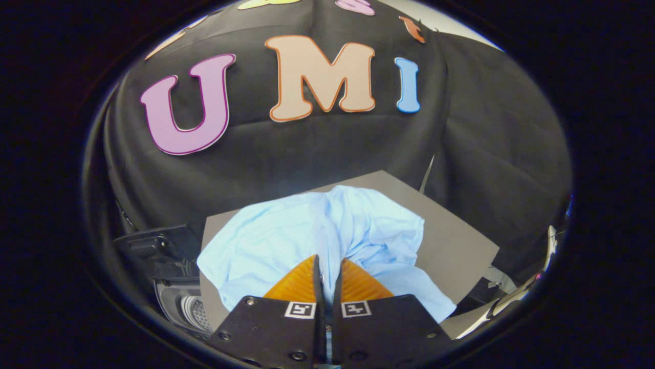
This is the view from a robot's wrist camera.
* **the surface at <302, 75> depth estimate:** 31.2 cm
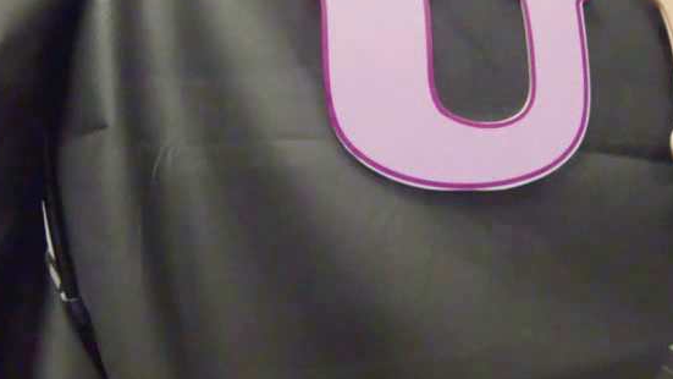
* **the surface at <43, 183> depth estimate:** 32.3 cm
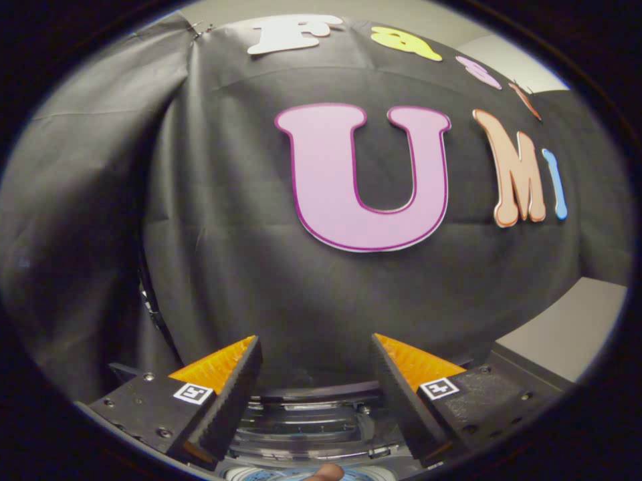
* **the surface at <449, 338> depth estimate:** 37.9 cm
